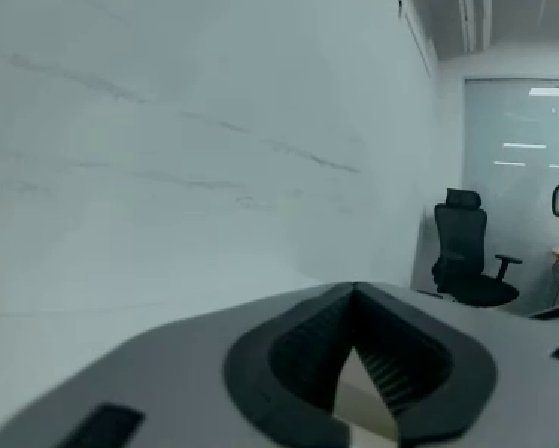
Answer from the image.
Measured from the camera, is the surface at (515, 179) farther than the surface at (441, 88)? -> No
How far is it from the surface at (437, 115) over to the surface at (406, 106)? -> Somewhere around 1.0 m.
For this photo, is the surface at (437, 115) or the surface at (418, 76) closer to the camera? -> That would be the surface at (418, 76).
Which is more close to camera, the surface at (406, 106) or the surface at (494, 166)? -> The surface at (406, 106), it seems.
